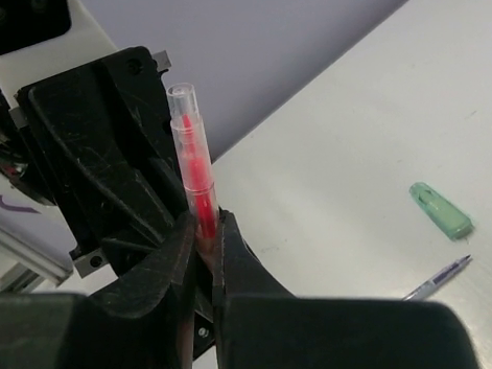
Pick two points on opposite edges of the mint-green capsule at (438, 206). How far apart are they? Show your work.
True size ~ 8.4 cm
Opposite edges: (415, 183), (466, 235)
Size in the image = sqrt((466 - 415)**2 + (235 - 183)**2) = 73 px
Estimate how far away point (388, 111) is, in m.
0.605
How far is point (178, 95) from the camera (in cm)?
11.2
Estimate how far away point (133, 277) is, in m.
0.086
